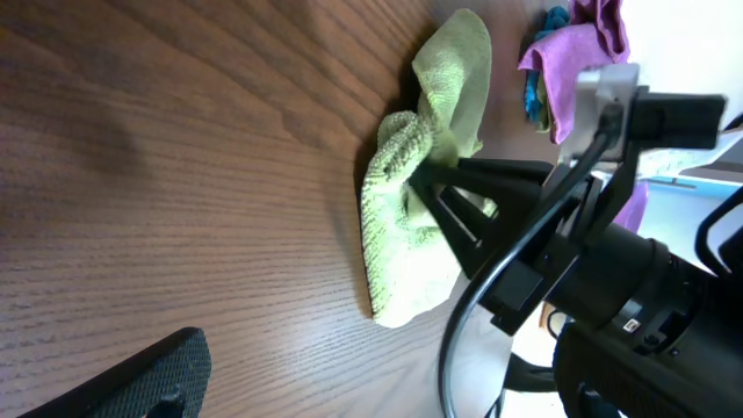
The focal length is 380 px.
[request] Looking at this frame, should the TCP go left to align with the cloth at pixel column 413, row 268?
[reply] no
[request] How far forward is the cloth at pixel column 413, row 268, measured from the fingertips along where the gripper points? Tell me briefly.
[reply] Something like 15.9 cm.
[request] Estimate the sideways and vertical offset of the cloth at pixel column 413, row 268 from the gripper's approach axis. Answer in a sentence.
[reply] The gripper should go 2.9 cm to the right and 8.8 cm down.
